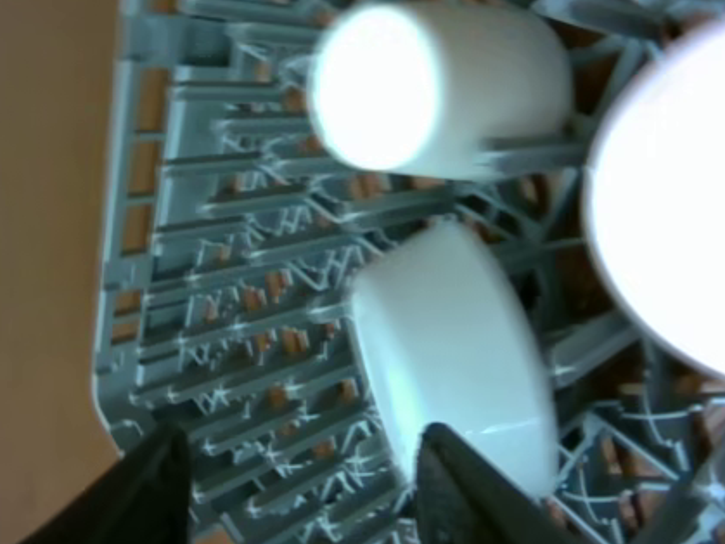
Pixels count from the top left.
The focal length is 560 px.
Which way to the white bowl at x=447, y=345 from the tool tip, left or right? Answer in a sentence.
Aligning the TCP with the white bowl at x=447, y=345 requires a shift to the right.
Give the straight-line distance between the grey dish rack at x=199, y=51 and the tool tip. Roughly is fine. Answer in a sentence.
The Euclidean distance from the gripper fingertips to the grey dish rack at x=199, y=51 is 14 in.
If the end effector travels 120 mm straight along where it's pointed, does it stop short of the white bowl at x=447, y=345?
no
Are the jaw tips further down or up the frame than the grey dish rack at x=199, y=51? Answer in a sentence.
The jaw tips are further down in the frame.
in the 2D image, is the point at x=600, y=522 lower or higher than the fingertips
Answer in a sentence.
In the 2D image, the point at x=600, y=522 appears lower than the fingertips.
